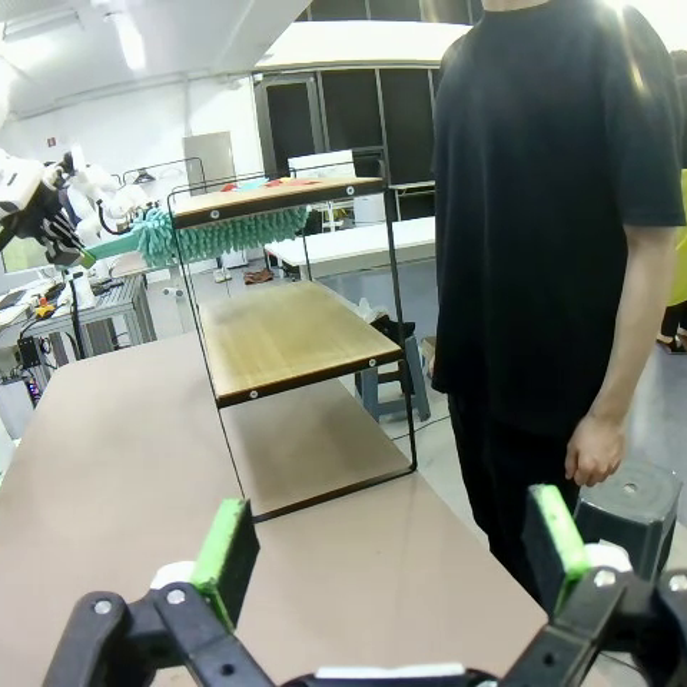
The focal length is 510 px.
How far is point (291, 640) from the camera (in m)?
0.40
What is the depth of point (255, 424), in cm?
76.7
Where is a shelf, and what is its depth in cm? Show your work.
Pixel: (288, 339)
Opposite edges: (206, 357), (359, 316)
Size in pixels = sqrt((359 - 206)^2 + (357 - 316)^2) = 158 px
Actual size ≈ 20.2 cm
Distance = focal length * actual size / size in pixels = 510 * 20.2 / 158 = 65.2 cm
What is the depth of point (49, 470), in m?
0.69
